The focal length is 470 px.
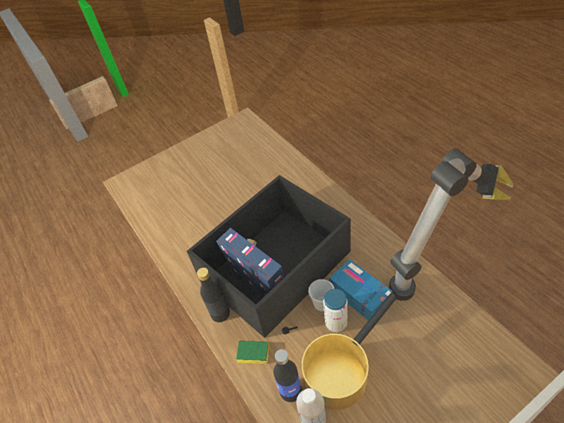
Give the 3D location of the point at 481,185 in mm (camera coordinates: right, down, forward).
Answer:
(543, -72, 1287)

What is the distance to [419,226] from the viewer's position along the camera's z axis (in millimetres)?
1218

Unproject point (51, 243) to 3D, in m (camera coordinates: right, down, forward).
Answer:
(-1.266, 0.176, 2.586)

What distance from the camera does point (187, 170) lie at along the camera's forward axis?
1.877 metres

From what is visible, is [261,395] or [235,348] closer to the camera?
[261,395]

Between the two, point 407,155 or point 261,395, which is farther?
point 407,155

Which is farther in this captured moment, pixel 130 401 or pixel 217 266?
pixel 130 401

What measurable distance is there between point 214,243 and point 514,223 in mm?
1613

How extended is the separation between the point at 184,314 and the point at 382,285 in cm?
115.4

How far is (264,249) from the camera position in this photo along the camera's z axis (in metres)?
1.581

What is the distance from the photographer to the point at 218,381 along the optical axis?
6.506ft

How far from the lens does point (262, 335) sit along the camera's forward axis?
4.506ft

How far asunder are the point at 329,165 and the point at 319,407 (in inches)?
70.69

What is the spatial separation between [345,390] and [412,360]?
20.3cm

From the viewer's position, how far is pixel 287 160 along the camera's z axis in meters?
1.853

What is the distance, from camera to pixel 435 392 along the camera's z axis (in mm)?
1228

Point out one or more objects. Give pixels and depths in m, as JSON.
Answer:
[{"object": "bottle", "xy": [213, 297], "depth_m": 1.321}, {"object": "sponge", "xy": [252, 352], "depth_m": 1.325}, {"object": "cup", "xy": [319, 292], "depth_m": 1.429}]

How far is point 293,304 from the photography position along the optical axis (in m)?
1.412
